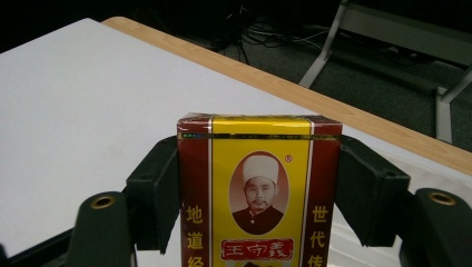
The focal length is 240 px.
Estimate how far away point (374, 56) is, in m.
1.704
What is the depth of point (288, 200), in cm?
8.9
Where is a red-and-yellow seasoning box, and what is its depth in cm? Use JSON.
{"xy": [257, 160], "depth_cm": 8.6}
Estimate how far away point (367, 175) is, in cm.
7.2
